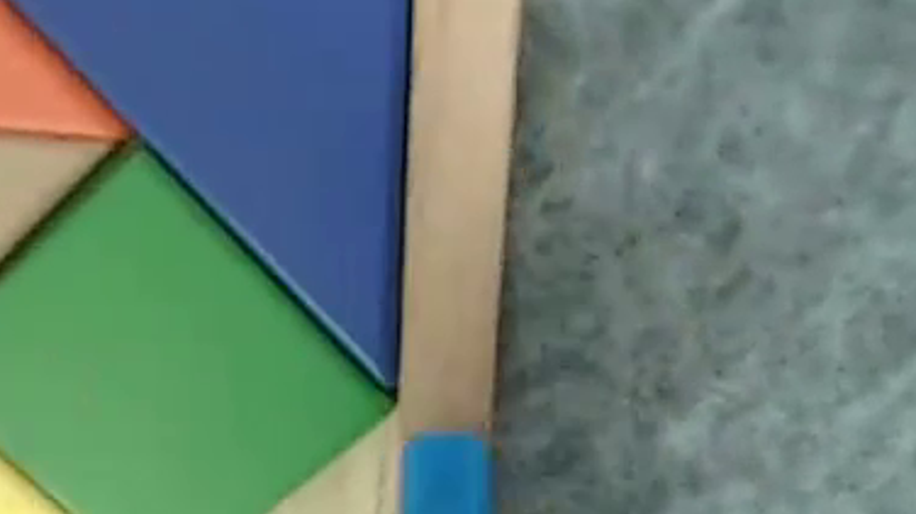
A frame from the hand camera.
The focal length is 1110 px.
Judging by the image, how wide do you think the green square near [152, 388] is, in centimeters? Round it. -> 4 cm
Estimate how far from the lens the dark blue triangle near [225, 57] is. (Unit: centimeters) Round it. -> 10 cm
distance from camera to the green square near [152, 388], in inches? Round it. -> 4 in
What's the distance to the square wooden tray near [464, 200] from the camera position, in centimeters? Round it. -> 11 cm
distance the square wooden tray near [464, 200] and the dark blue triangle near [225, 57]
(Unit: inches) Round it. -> 1 in
